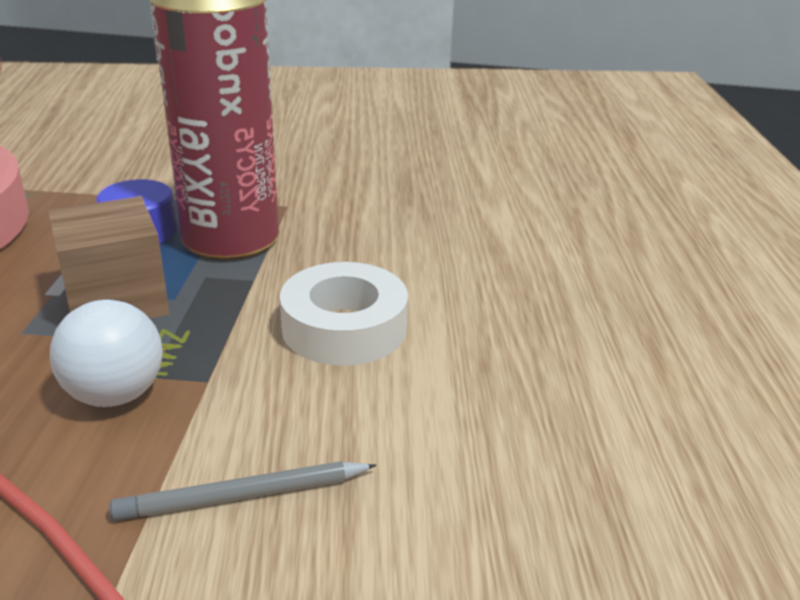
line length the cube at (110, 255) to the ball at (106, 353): 0.07 metres
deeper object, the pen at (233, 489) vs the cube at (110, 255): the cube
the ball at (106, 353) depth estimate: 0.32 metres
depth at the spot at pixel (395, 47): 1.70 metres
